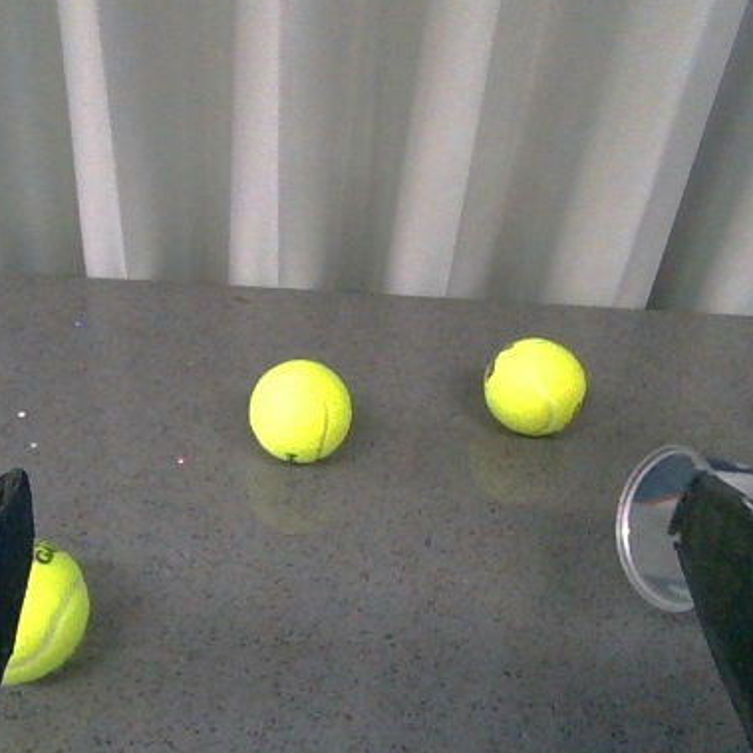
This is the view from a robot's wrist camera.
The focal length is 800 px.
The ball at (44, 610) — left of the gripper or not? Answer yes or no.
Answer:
Yes.
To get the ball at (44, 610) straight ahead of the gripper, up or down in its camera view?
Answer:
Down.
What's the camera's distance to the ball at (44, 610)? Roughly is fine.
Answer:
364 millimeters.
